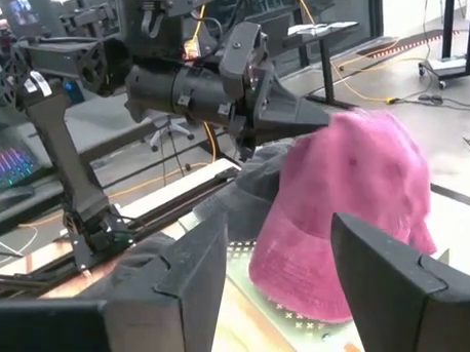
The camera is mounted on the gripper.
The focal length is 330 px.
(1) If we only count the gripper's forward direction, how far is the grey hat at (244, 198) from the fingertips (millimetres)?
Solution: 326mm.
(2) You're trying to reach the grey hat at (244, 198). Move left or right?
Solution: Left.
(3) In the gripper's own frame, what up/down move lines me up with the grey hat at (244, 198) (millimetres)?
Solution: 149mm down.
